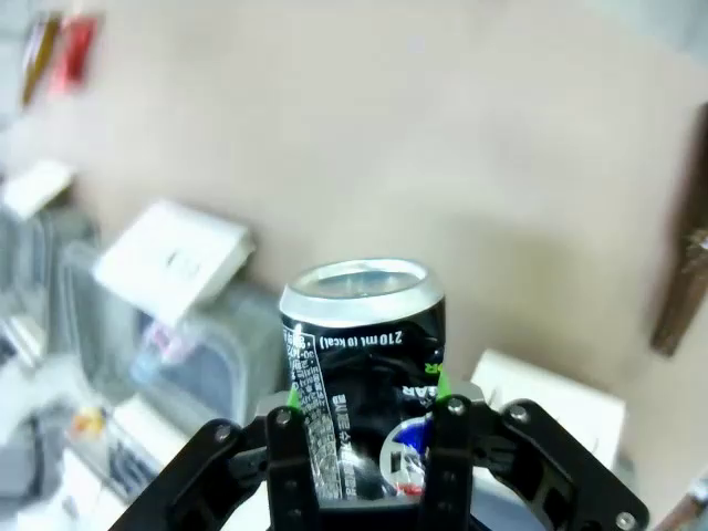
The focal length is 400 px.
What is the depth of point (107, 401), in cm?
46.6
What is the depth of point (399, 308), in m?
0.108
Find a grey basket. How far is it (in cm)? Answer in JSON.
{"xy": [235, 365], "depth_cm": 29.9}
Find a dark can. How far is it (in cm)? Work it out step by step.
Position in the image: (362, 320)
Opposite edges: (291, 381), (437, 377)
Apparent size = √((437 - 291)² + (381 - 377)²) = 146 px
Physical size ≈ 4.2 cm
Distance = focal length · physical size / apparent size = 400 · 4.2 / 146 = 11.5 cm
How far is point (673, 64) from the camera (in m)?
0.210
